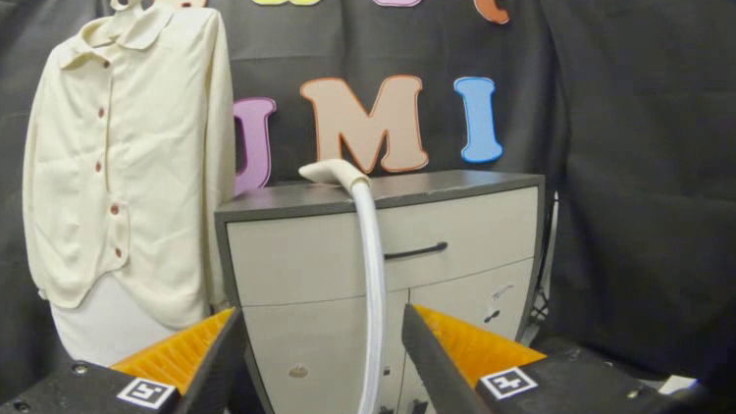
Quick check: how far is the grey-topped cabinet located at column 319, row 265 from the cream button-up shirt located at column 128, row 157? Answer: 34.0 cm.
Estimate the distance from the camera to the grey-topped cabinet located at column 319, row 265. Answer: 42.5 cm.
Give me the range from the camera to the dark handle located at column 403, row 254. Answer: 45.2 cm.
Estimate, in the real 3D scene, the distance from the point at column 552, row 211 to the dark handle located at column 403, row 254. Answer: 98.3 cm.
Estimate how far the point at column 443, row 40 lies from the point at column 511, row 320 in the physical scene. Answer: 90.8 cm.
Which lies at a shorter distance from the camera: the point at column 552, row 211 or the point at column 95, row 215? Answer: The point at column 95, row 215.
